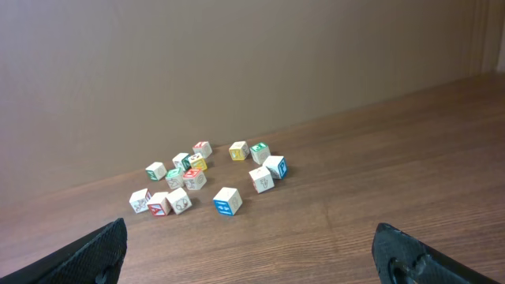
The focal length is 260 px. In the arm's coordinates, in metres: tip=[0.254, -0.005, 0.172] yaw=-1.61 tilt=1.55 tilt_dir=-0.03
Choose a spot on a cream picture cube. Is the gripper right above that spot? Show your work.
Cream picture cube: at (177, 197)
Going straight down, the gripper lands: below the picture
Gap right in the picture ≈ -0.177 m
Gap up in the picture ≈ 0.280 m
Picture right, in the arm's axes = (cos(yaw), sin(yaw)) = (cos(-1.61), sin(-1.61)) = (-0.039, -0.999)
Picture up, in the arm's axes = (-sin(yaw), cos(yaw)) = (0.999, -0.039)
Move = gap right * picture right + gap up * picture up = -0.177 * (-0.039, -0.999) + 0.280 * (0.999, -0.039) = (0.287, 0.166) m
Target = tip + move = (0.254, -0.005) + (0.287, 0.166) = (0.541, 0.161) m
Length of the move = sqrt(0.287^2 + 0.166^2) = 0.332 m
Lined up (within 0.02 m)? 0.332 >= 0.02, so no
